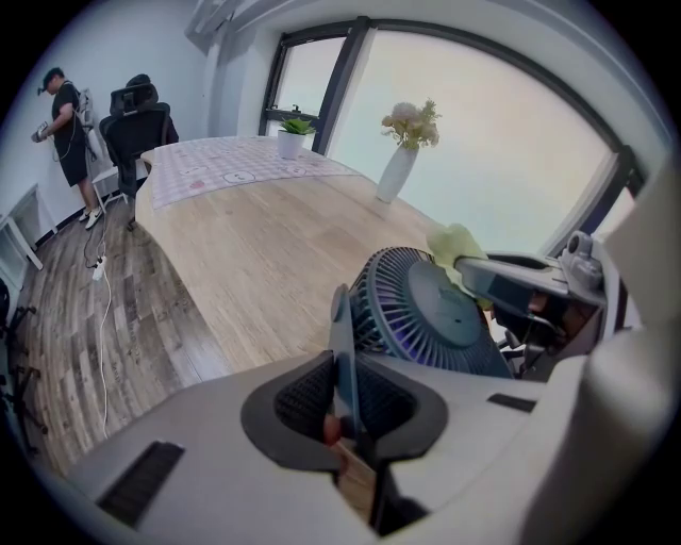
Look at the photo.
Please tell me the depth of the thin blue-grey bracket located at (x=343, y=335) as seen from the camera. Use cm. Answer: 10.9cm
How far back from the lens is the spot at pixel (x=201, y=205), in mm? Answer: 226mm
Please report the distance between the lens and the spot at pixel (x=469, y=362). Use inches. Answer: 4.0in
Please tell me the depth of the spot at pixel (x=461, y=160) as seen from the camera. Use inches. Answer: 25.1in
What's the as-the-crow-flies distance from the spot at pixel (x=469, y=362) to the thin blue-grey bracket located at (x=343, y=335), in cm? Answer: 11.0cm
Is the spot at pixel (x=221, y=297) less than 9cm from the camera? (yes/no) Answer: No
